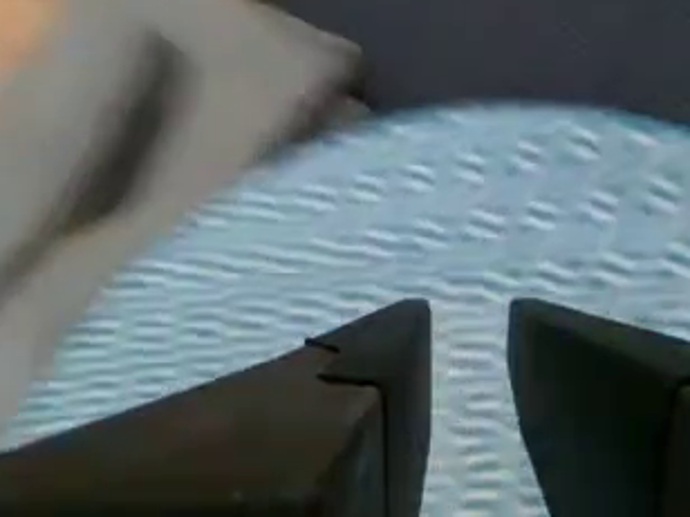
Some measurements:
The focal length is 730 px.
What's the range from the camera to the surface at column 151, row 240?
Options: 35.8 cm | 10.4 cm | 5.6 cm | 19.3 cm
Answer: 19.3 cm
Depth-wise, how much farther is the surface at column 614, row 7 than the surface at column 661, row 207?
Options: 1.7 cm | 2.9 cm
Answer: 2.9 cm
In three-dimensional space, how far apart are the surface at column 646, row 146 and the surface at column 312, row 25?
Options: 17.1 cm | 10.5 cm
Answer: 10.5 cm
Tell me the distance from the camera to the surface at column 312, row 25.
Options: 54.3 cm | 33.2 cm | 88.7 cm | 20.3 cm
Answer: 20.3 cm
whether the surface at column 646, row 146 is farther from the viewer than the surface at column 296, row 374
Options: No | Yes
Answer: Yes
